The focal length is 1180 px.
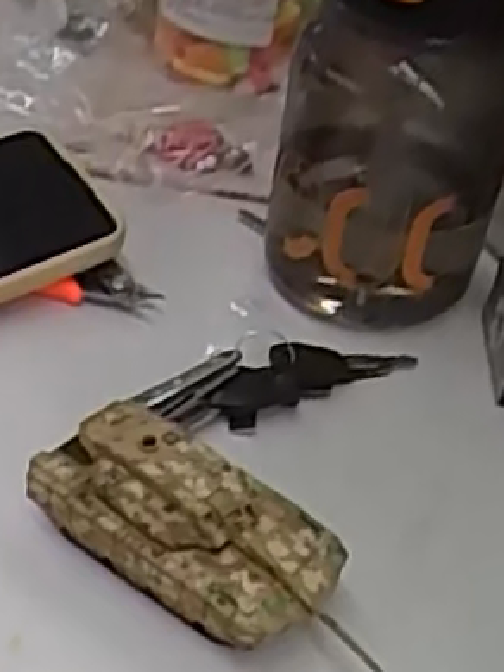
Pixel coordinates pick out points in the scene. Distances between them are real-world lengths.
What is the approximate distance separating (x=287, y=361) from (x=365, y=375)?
0.107 ft

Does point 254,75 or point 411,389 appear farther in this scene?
point 254,75

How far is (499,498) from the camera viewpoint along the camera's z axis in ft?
1.363

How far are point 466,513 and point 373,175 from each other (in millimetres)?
158

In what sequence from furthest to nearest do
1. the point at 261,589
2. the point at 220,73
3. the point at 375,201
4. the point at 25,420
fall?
1. the point at 220,73
2. the point at 375,201
3. the point at 25,420
4. the point at 261,589

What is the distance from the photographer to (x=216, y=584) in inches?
13.38

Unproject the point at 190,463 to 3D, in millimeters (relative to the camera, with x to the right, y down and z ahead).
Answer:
(-19, 39, 358)

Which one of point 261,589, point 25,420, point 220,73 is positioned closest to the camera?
point 261,589

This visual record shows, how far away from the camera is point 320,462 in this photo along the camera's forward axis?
416 mm

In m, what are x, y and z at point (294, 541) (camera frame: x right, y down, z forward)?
(0.013, 0.063, 0.359)

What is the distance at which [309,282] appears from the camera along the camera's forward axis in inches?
19.81

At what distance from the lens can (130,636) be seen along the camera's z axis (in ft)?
1.138

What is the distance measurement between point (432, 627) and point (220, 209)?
247 millimetres

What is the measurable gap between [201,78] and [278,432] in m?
0.256

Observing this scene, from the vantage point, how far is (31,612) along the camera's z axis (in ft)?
1.146

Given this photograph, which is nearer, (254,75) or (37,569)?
(37,569)

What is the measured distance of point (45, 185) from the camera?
493 mm

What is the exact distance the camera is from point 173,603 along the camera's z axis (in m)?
0.347

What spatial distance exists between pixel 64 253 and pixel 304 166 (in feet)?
0.358

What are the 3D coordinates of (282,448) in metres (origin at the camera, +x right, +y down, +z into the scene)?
(0.011, 0.040, 0.422)

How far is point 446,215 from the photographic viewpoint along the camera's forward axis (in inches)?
17.69

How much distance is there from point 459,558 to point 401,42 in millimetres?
180
